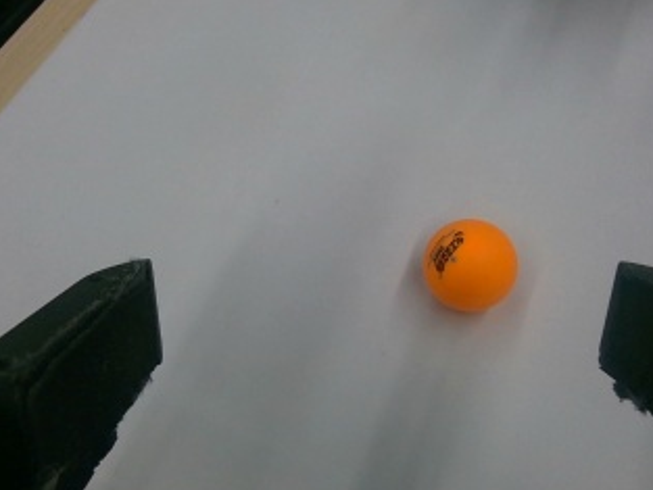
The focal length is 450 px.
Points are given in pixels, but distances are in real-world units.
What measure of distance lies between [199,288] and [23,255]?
0.126 meters

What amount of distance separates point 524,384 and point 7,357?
193 mm

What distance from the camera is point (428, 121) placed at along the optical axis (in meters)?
0.268

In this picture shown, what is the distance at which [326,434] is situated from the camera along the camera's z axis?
0.203m

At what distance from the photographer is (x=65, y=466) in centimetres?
6.2

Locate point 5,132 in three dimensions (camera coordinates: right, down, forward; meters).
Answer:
(-0.240, -0.084, 0.344)

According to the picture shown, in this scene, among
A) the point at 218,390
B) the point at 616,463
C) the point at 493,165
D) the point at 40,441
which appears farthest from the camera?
the point at 493,165

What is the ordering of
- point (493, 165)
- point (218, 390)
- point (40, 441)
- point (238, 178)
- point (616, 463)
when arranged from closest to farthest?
point (40, 441)
point (616, 463)
point (218, 390)
point (493, 165)
point (238, 178)

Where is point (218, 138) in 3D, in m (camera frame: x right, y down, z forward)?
(-0.070, -0.069, 0.297)

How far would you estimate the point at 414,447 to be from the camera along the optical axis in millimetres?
193

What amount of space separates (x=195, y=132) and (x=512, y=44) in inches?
8.36

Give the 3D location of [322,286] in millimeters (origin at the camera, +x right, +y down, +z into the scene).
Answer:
(-2, 22, 235)

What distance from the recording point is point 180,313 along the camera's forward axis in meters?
0.245

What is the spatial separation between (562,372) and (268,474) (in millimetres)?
137

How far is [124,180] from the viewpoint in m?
0.297

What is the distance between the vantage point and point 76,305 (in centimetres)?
7.0

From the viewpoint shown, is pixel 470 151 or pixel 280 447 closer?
pixel 280 447

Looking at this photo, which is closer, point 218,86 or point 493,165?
point 493,165

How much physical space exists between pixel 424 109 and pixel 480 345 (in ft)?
0.477

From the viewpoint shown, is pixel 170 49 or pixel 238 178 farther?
pixel 170 49

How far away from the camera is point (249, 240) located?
257 mm

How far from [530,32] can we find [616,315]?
26.2 cm

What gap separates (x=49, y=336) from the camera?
6.2cm
